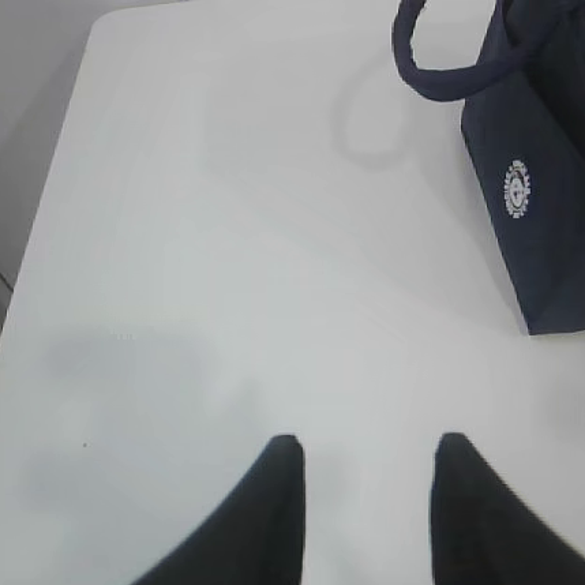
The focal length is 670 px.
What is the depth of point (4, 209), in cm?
74.0
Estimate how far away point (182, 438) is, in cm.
39.4
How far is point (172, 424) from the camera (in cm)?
40.0
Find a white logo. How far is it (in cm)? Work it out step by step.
Location: (516, 187)
Edges: (517, 160), (517, 217)
Apparent size = 217 - 160 = 57 px
Real size ~ 3.4 cm
Depth = focal length * real size / apparent size = 670 * 3.4 / 57 = 40.0 cm
